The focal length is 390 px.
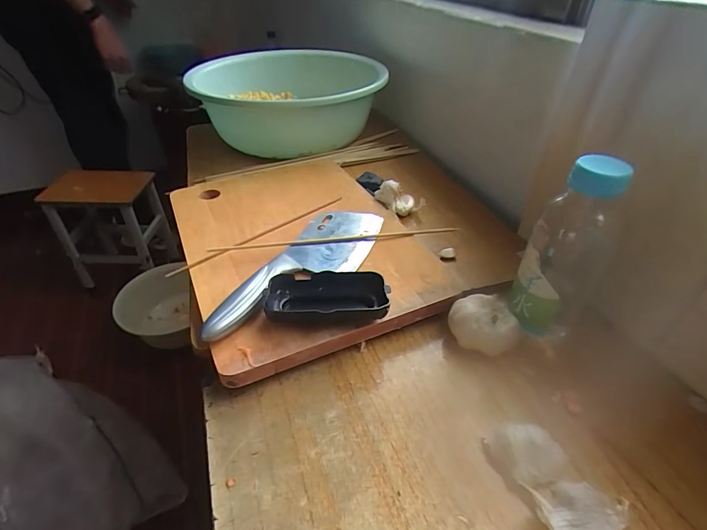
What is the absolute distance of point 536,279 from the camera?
1.083 feet

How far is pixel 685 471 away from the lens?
0.889ft

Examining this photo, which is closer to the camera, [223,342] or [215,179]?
[223,342]

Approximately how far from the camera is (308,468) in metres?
0.278

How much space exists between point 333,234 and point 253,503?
0.857 feet

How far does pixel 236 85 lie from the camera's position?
0.627 meters

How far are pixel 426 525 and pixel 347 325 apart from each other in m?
0.156

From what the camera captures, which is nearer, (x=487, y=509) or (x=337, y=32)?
(x=487, y=509)

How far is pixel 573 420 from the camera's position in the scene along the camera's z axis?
1.003ft

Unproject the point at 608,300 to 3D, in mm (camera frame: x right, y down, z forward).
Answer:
(229, 32, 355)

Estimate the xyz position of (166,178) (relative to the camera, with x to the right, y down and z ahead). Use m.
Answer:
(-0.506, -0.232, 1.069)

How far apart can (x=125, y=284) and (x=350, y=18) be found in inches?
38.66

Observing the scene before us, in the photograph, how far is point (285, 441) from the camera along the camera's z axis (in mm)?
293

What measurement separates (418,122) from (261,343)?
0.466 metres

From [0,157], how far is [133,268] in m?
0.381

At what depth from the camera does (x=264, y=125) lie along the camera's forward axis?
1.584 ft

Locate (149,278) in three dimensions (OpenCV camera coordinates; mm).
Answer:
(-586, 39, 1124)

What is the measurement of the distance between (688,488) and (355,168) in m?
0.477

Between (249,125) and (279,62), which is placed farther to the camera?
(279,62)

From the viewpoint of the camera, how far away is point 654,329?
33.6cm

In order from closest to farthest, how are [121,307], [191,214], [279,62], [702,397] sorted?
[702,397] → [191,214] → [279,62] → [121,307]

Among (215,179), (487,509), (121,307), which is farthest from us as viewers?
(121,307)

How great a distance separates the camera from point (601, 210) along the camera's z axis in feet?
0.940
